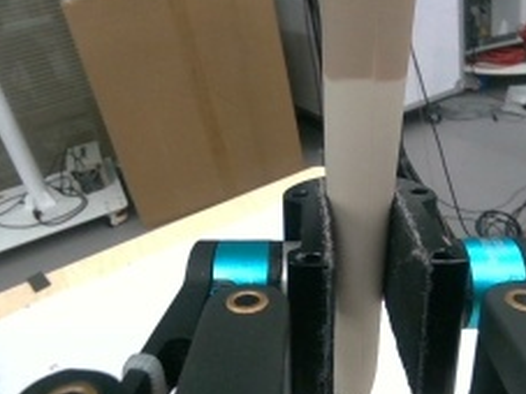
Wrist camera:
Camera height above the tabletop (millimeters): 323
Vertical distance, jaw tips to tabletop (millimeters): 264
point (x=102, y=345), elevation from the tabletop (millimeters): 0
